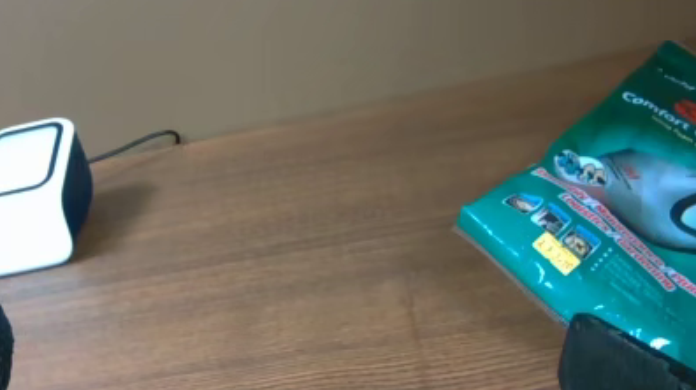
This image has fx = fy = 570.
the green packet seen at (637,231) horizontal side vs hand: right
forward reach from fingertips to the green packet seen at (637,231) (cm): 19.0
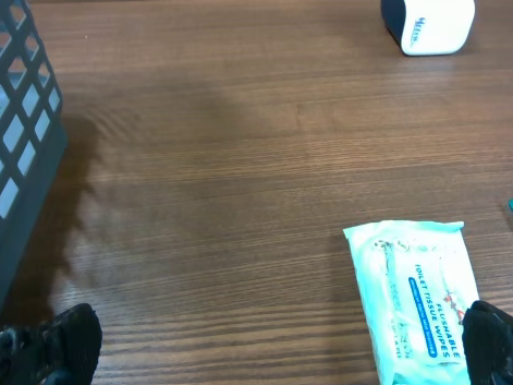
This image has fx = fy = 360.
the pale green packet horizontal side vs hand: right
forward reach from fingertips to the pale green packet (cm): 10.1
